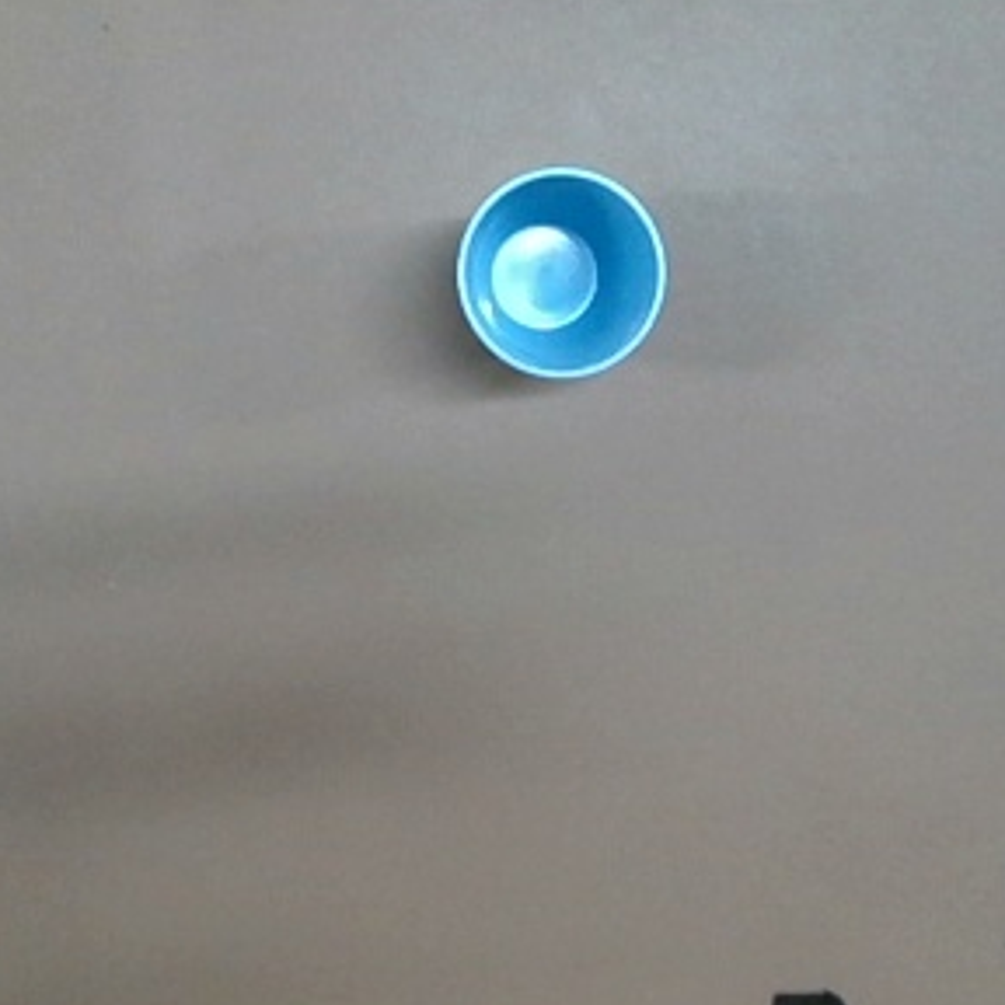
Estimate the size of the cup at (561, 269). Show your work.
Real size: about 8.8 cm
Edges: (561, 169), (561, 378)
Size in the image = 378 - 169 = 209 px
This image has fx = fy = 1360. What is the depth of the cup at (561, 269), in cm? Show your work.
Distance = focal length * real size / size in the image = 1360 * 8.8 / 209 = 57.3 cm
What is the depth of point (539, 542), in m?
0.636
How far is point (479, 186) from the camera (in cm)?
61.0
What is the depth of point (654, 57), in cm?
59.9
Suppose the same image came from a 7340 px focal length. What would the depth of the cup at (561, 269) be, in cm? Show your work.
Distance = focal length * real size / size in the image = 7340 * 8.8 / 209 = 309.1 cm
